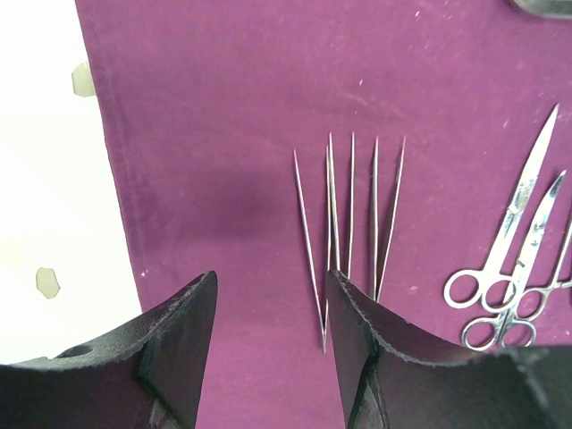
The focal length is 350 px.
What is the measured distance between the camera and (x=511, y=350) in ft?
0.113

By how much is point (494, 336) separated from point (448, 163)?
5.58 inches

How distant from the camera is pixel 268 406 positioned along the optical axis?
9.66 inches

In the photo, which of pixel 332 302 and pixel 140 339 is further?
pixel 332 302

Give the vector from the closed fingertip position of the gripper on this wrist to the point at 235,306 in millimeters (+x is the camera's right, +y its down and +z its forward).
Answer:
(-26, 30, 66)

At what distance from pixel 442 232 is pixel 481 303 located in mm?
67

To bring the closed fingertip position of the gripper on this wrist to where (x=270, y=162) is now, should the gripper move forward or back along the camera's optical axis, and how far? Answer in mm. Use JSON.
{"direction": "forward", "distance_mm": 38}

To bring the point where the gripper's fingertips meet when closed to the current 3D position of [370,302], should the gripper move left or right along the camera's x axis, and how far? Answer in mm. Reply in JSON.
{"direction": "right", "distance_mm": 32}

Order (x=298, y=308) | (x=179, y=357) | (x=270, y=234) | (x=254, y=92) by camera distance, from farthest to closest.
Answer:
1. (x=298, y=308)
2. (x=270, y=234)
3. (x=254, y=92)
4. (x=179, y=357)

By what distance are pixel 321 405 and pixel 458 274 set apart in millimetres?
136

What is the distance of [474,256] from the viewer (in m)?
0.228

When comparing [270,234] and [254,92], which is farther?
[270,234]

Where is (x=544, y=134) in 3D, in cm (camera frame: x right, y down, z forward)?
(15.1, -5.0, 20.6)

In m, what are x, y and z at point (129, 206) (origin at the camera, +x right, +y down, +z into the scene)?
(-0.086, -0.006, 0.183)

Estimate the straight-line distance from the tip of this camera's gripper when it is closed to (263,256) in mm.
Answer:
57

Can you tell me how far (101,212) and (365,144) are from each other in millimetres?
146

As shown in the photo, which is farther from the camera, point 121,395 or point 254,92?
point 254,92

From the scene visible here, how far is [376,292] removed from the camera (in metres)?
0.224

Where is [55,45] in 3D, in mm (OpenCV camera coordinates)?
(-106, -77, 154)

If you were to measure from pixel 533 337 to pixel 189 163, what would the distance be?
0.269 m

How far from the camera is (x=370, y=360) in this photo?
75 mm

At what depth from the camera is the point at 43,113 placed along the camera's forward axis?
0.163 m

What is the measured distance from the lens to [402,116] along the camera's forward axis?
189 mm

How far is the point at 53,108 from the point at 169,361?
143mm

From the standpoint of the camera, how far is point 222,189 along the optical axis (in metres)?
0.188

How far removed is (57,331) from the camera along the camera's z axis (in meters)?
0.204

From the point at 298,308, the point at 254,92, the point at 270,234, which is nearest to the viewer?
the point at 254,92
